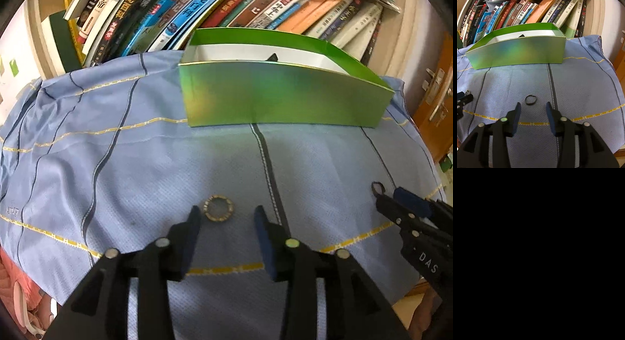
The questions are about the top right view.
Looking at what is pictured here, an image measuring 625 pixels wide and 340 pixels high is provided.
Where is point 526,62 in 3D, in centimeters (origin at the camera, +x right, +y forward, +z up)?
(-3.7, 19.2, 5.4)

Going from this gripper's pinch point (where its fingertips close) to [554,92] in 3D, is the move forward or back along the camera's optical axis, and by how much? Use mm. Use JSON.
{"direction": "forward", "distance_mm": 19}

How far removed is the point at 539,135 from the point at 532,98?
0.07 meters

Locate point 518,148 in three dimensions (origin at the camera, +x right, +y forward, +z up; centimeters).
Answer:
(-3.2, 8.6, -9.6)

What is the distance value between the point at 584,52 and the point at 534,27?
0.738 feet

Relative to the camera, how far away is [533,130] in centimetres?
10.6

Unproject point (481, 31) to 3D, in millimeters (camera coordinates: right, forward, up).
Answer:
(-306, 260, 285)

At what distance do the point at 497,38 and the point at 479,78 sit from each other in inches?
9.75

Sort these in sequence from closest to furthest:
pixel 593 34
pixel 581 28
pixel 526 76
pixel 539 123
pixel 539 123 < pixel 526 76 < pixel 593 34 < pixel 581 28

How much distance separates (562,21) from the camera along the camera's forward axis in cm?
25.1

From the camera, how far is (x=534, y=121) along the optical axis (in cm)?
11.6

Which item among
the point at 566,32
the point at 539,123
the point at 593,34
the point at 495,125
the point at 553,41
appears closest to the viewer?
the point at 495,125

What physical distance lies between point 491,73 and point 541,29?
27.2cm

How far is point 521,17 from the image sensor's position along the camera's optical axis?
0.782 feet

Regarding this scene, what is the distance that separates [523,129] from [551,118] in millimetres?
54

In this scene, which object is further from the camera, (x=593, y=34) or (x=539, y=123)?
(x=593, y=34)

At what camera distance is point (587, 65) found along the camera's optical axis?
194 mm

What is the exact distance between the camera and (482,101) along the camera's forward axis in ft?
0.44

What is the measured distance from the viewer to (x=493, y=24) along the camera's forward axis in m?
0.24

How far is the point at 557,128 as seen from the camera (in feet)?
0.23

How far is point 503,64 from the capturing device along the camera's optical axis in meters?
0.19

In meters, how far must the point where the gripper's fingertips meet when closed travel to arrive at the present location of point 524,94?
0.03

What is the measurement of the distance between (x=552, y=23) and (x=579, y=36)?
0.518ft

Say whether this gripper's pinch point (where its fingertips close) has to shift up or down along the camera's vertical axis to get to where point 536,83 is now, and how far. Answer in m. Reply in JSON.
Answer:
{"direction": "up", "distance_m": 0.039}

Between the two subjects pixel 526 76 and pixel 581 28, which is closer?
pixel 526 76

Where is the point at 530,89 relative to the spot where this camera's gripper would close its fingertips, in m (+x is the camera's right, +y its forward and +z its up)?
(-0.010, 0.024, 0.026)
